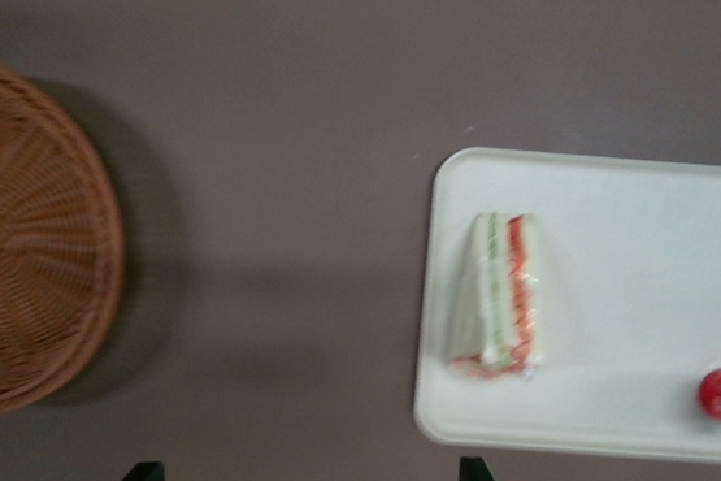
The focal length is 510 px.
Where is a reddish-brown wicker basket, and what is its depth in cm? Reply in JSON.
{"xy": [43, 216], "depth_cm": 44.2}
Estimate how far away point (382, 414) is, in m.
0.470
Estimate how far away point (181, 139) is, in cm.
43.9
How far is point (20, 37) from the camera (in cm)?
43.0
